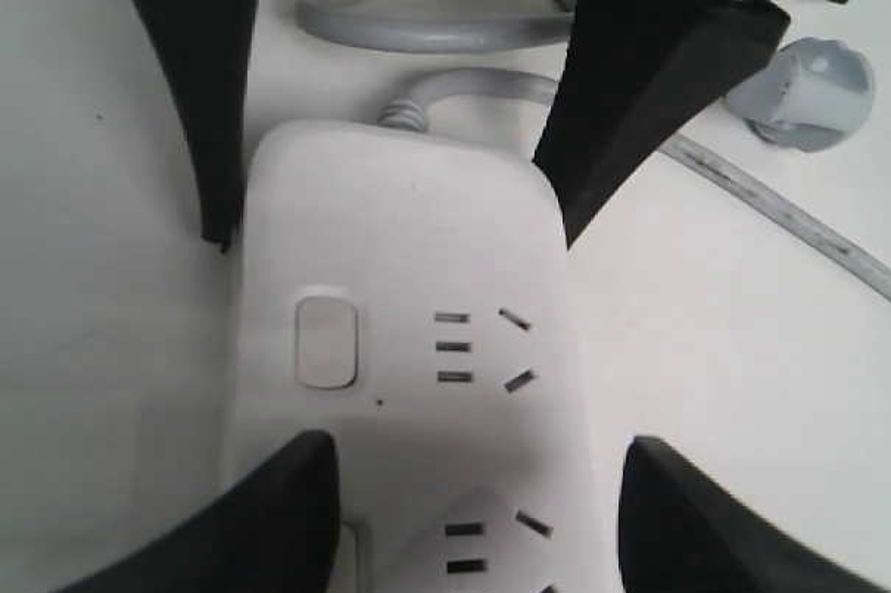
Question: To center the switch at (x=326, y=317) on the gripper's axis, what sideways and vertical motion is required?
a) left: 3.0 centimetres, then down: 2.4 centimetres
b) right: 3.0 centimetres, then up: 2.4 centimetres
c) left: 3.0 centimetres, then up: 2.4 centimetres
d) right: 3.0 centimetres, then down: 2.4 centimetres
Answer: c

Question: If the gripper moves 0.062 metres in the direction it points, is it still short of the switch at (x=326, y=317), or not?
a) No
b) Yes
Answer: a

